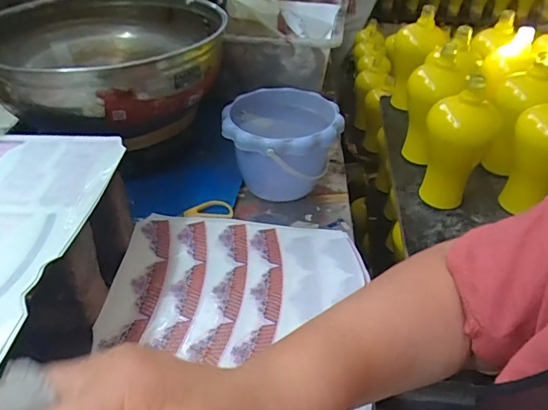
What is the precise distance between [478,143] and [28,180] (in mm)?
603

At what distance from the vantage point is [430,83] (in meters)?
0.78

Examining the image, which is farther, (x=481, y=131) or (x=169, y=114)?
(x=481, y=131)

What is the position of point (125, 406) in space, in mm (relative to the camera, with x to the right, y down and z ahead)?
(-59, 79, 181)

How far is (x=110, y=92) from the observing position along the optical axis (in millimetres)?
516

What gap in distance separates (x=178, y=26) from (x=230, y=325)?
0.51 metres

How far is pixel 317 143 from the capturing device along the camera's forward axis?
0.56 meters

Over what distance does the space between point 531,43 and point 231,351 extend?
827 mm

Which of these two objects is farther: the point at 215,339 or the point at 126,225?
the point at 126,225

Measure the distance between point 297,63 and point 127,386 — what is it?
718 millimetres

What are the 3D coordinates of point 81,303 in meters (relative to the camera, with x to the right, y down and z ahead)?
(-0.183, 0.094, 0.437)

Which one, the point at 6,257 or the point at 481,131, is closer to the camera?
the point at 6,257

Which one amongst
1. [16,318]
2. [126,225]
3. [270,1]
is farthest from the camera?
[270,1]

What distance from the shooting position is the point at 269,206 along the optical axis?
25.05 inches

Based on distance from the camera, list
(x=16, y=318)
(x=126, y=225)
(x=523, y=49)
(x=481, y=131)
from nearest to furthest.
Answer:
(x=16, y=318), (x=126, y=225), (x=481, y=131), (x=523, y=49)

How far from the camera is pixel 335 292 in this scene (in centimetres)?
51.5

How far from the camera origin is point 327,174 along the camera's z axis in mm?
699

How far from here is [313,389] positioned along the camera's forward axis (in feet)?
0.78

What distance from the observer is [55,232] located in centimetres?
39.1

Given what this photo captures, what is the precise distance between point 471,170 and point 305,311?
0.41 m

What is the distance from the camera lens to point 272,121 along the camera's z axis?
71.9 centimetres

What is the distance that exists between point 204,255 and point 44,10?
0.40 m

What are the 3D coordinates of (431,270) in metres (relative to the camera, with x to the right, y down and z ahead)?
(0.119, 0.050, 0.347)
